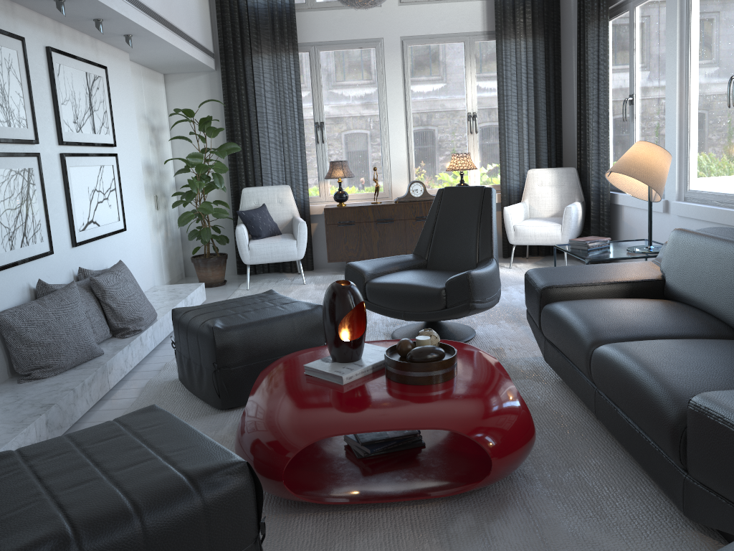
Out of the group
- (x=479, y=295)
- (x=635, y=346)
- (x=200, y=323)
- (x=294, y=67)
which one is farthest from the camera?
(x=294, y=67)

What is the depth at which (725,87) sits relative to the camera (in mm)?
3687

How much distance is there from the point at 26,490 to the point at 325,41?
16.6 feet

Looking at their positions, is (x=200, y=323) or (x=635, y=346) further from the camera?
(x=200, y=323)

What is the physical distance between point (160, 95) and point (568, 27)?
3.74 metres

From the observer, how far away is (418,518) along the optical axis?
71.4 inches

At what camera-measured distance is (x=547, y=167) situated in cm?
583

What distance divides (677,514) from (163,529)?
4.43 ft

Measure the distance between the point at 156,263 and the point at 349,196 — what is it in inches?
72.4

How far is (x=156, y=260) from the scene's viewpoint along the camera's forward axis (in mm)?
5298

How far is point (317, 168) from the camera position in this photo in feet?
19.6

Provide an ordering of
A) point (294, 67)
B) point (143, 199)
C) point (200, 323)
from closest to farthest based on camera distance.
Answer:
point (200, 323)
point (143, 199)
point (294, 67)

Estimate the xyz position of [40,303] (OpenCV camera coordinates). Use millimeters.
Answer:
(-1502, 247, 2922)

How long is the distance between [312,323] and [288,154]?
315cm

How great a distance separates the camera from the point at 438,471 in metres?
2.06

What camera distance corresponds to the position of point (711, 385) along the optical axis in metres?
1.74

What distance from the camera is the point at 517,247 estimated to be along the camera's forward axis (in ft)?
19.6

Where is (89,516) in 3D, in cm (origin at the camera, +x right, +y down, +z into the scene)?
(-55, 53, 125)

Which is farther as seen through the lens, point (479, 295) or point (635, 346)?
point (479, 295)

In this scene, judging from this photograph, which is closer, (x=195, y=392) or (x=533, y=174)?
(x=195, y=392)

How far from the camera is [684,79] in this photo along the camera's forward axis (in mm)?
4117

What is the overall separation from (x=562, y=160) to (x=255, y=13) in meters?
3.08

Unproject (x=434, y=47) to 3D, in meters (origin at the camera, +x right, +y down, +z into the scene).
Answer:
(0.61, -1.85, 5.83)
